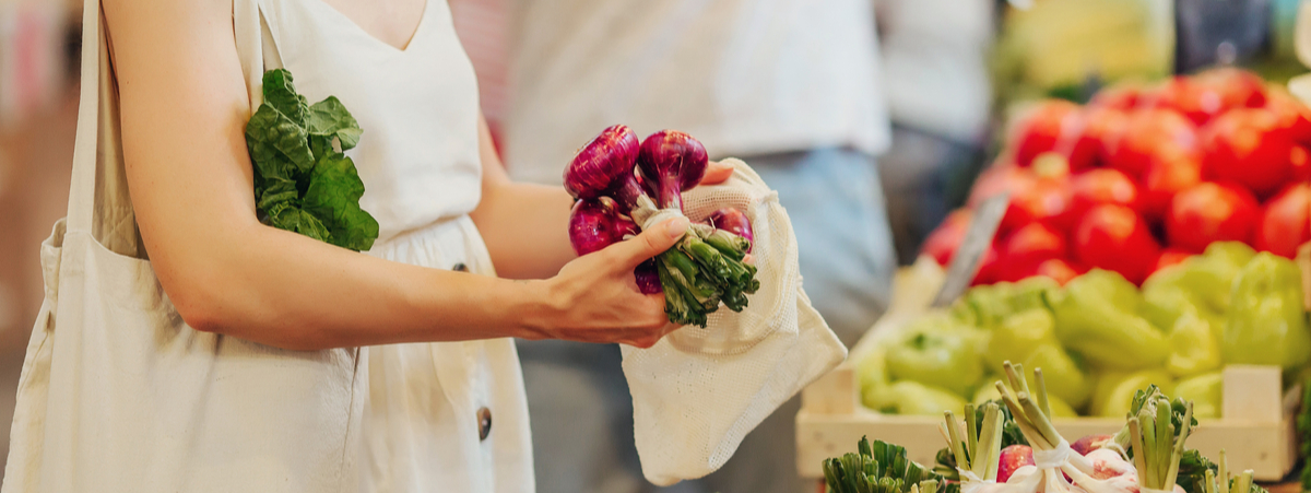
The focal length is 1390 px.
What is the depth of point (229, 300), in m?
0.770
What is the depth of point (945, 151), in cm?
175.0
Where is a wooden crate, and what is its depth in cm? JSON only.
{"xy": [919, 434], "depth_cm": 115.1}
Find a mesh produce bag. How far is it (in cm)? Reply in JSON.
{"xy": [729, 350], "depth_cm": 88.8}
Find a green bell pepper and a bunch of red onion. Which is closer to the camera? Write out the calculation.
Green bell pepper: at (1107, 323), depth ≈ 121.9 cm
Bunch of red onion: at (649, 201), depth ≈ 84.4 cm
Depths: 84.4 < 121.9
Answer: bunch of red onion
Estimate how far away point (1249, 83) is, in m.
1.460
